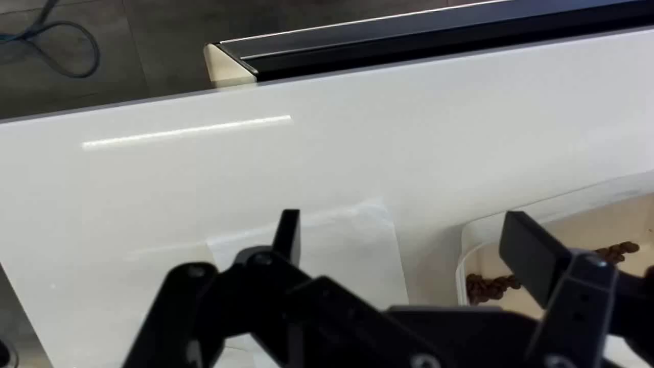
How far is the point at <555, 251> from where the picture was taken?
Depth: 125 mm.
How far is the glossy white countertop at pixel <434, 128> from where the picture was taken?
Depth: 334 mm.
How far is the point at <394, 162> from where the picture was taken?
Depth: 343 mm.
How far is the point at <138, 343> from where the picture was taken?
Depth: 82 mm.
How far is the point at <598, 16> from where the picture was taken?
Depth: 325 mm.
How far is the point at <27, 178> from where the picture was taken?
Depth: 338 mm.
